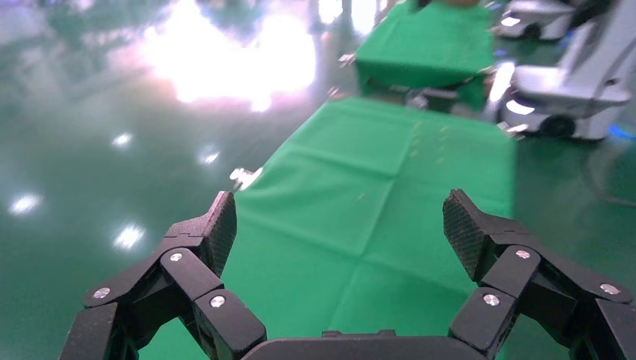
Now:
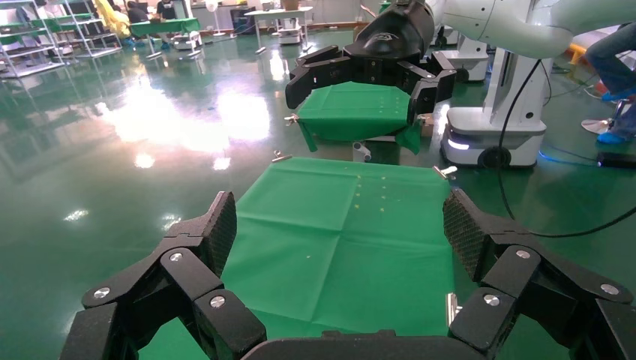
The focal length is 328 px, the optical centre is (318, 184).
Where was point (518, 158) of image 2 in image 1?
[587, 130]
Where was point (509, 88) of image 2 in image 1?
[594, 50]
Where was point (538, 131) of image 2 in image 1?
[619, 102]
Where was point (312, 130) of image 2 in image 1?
[368, 72]
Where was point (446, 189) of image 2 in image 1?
[511, 148]
